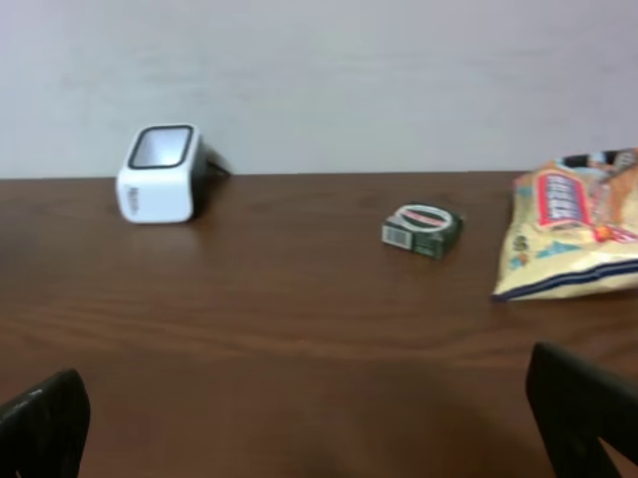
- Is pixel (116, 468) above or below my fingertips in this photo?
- Pixel (116, 468) appears below the fingertips in the photo.
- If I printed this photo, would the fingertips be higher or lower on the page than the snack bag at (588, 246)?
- The fingertips are lower in the photo.
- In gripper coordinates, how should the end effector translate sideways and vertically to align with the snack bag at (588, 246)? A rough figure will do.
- Move the gripper 23cm to the right and 8cm down.
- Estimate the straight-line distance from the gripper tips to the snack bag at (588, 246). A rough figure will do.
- Looks like 34cm.
